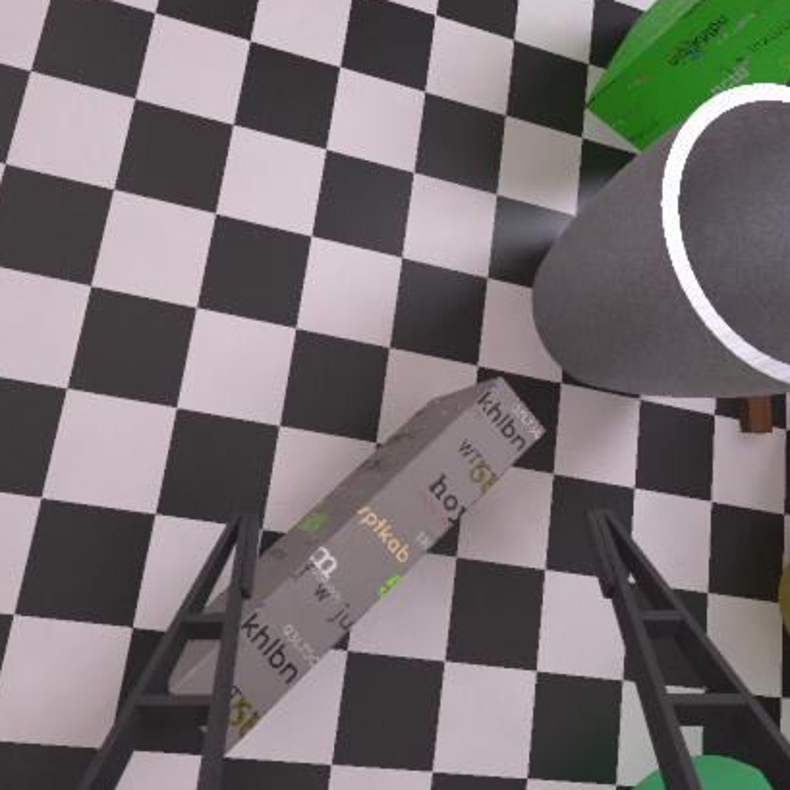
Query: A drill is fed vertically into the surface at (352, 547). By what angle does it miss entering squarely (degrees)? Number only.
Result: 0
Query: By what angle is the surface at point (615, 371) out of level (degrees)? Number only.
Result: 81
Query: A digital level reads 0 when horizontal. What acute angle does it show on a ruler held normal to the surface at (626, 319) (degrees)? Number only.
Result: 4
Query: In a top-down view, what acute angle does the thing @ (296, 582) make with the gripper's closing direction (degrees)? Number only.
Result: 41
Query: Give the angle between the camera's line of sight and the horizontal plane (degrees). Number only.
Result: 71
